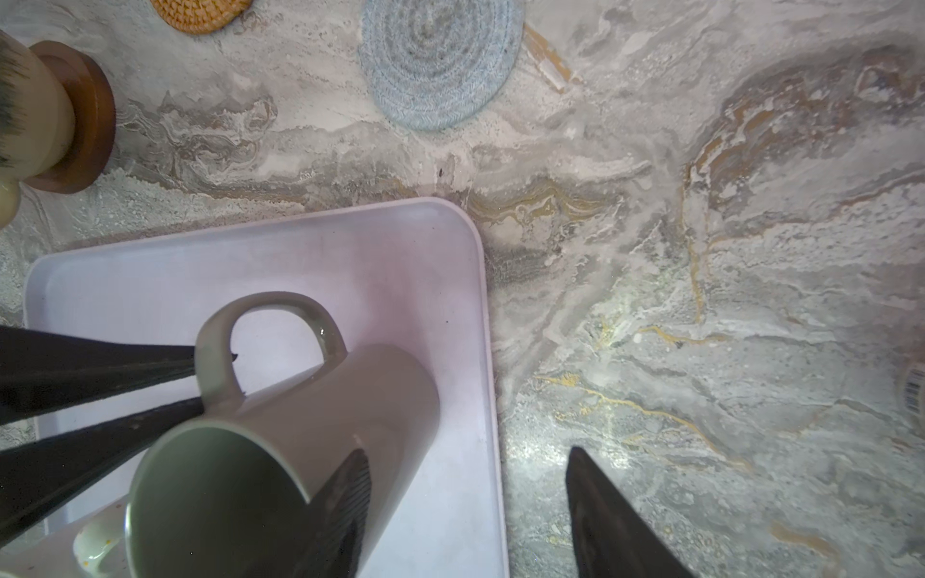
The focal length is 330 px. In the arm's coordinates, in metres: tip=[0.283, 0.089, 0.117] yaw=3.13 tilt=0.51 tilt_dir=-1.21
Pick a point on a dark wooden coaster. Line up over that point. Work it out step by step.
Dark wooden coaster: pixel (95, 119)
Where the gripper would land: (500, 374)
Gap right in the image ≈ -0.309 m
Gap up in the image ≈ 0.167 m
Image right, in the arm's axes = (cos(yaw), sin(yaw)) = (cos(3.13), sin(3.13)) = (-1.000, 0.012)
Image up, in the arm's axes = (-sin(yaw), cos(yaw)) = (-0.012, -1.000)
Move = gap right × image right + gap up × image up = -0.309 × (-1.000, 0.012) + 0.167 × (-0.012, -1.000) = (0.307, -0.171) m
Target = tip + move = (0.283, 0.089) + (0.307, -0.171) = (0.590, -0.082) m
Distance to move = √(0.307² + (-0.171)²) = 0.351 m
Lined up before moving (within 0.02 m)? 0.351 ≥ 0.02, so no
